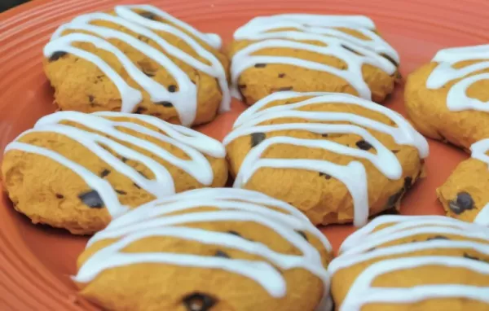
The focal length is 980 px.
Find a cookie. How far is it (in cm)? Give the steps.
Pixel: (326, 154)
Edges: (223, 141), (422, 168)
Size in the image = √((422 − 223)² + (168 − 141)²) = 201 px
True size ≈ 6.2 cm
Depth = focal length × true size ÷ size in the image = 980 × 6.2 ÷ 201 = 30.2 cm
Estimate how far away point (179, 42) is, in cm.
34.1
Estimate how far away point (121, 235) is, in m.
0.262
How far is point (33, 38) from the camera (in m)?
0.359
